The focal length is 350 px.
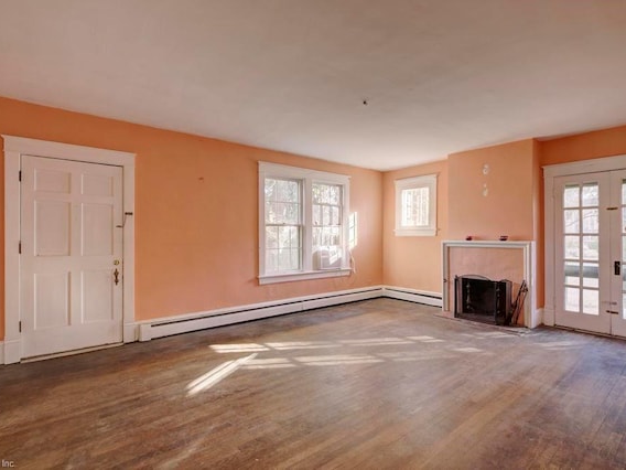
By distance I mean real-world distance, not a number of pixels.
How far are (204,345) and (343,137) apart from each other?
10.4 feet

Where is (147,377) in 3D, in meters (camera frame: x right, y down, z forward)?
(-1.49, 1.29, 3.24)

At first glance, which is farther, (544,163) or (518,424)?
(544,163)

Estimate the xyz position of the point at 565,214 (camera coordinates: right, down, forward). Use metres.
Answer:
(3.48, -0.28, 4.69)

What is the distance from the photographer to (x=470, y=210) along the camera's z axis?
214 inches

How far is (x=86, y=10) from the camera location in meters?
2.19

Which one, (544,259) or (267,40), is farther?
(544,259)

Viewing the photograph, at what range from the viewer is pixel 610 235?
4.29 metres

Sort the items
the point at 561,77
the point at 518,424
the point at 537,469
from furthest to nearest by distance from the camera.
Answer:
the point at 561,77
the point at 518,424
the point at 537,469

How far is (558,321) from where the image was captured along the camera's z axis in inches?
188

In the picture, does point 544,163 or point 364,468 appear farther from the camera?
point 544,163

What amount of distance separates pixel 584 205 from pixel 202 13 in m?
4.97

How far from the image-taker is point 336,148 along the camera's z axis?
540 centimetres

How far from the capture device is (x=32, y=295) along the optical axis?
375 cm

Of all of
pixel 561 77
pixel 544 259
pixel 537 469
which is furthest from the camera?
pixel 544 259

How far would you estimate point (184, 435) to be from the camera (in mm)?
2303

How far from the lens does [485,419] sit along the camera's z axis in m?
2.41

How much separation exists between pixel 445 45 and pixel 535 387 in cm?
283

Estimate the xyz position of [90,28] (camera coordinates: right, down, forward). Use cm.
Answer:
(-145, -136, 237)

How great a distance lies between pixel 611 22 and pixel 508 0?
0.80 metres

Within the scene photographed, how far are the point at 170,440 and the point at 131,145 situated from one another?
3411mm

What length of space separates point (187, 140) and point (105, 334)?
2581 millimetres

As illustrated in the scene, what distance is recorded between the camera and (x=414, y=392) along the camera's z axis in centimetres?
286
